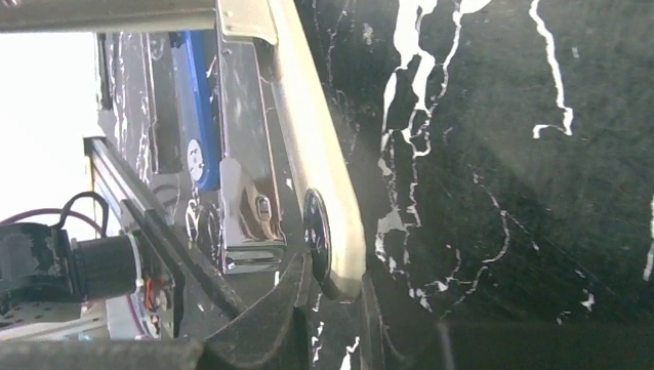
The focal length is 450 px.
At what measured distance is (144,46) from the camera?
0.409m

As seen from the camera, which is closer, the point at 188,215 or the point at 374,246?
the point at 374,246

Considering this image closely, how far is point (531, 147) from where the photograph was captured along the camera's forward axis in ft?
0.392

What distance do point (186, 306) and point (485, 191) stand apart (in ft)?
1.103

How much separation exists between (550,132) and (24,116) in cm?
71.3

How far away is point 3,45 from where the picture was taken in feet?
1.974

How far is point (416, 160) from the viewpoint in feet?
0.507

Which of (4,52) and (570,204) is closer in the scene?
(570,204)

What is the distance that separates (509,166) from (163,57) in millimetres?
317

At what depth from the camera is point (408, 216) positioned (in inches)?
6.30

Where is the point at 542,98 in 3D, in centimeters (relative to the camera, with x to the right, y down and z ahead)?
(5.7, -2.3, 11.6)

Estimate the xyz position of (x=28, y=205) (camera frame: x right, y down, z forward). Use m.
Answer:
(-0.440, 0.031, 0.668)

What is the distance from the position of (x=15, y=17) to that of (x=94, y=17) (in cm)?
2.7

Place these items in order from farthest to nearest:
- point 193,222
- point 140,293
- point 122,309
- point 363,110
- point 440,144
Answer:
point 122,309
point 140,293
point 193,222
point 363,110
point 440,144

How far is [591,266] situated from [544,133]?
0.036 metres

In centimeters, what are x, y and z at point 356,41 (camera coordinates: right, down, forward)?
(1.2, -5.6, 17.4)

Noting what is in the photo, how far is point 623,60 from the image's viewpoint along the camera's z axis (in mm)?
99

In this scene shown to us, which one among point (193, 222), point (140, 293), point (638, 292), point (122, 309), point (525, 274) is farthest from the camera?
point (122, 309)

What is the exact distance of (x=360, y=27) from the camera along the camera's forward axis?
0.172 m

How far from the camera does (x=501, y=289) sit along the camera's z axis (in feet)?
0.429

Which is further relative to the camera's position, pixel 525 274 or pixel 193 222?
pixel 193 222

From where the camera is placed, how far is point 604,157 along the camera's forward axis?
4.11 inches

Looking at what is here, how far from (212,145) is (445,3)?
19.6 cm
